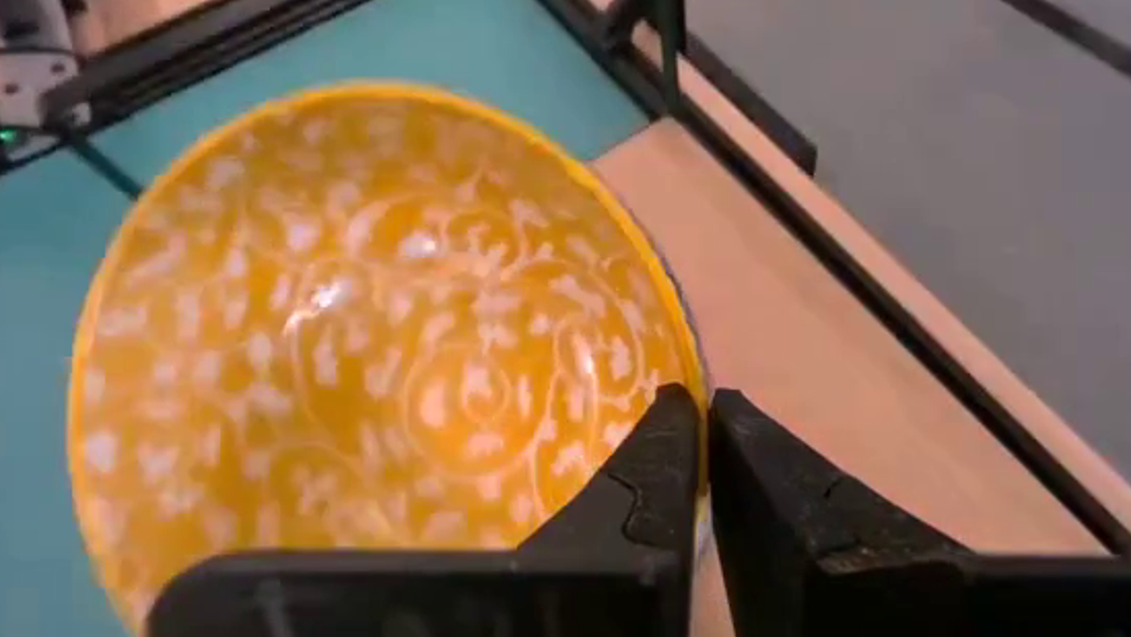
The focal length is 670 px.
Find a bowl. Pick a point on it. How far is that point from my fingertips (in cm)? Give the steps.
Where the fingertips would meet: at (701, 416), depth ≈ 10.9 cm
Bowl: at (382, 341), depth ≈ 14.7 cm
Forward = object depth − fingertip depth = 14.7 − 10.9 = 3.8 cm
Right of the fingertips ≈ -6.7 cm
Down from the fingertips ≈ -1.0 cm
Distance = √(forward² + right² + down²) = √(3.8² + (-6.7)² + (-1.0)²) = 7.8 cm
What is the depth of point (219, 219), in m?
0.133
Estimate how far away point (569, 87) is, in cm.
42.2
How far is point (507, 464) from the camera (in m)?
0.142
